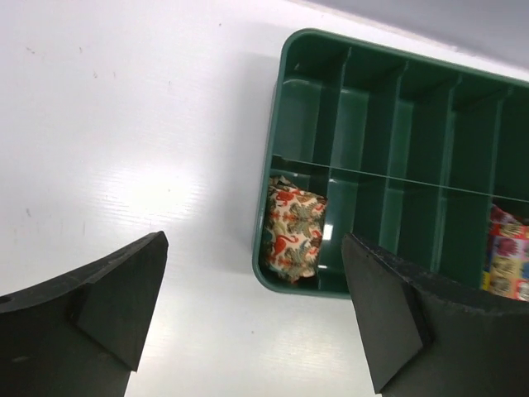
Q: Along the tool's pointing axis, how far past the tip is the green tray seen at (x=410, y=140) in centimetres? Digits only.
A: 21.8
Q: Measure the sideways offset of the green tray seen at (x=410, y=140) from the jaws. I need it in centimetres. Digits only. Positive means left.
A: -17.8
